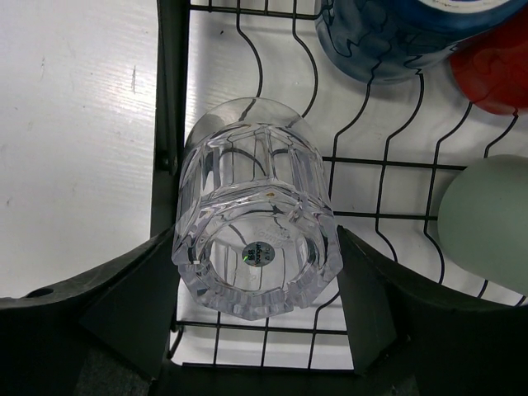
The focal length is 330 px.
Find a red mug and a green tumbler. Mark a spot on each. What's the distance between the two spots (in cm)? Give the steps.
Red mug: at (490, 69), depth ≈ 18.5 cm
Green tumbler: at (483, 214), depth ≈ 18.9 cm
Gap across the image ≈ 8.4 cm
Depth gap = 18.9 − 18.5 = 0.4 cm
Straight-line distance = √(gap across the image² + depth gap²) = √(8.4² + 0.4²) = 8.4 cm
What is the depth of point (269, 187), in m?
0.120
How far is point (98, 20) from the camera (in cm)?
22.4
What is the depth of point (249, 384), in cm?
22.9
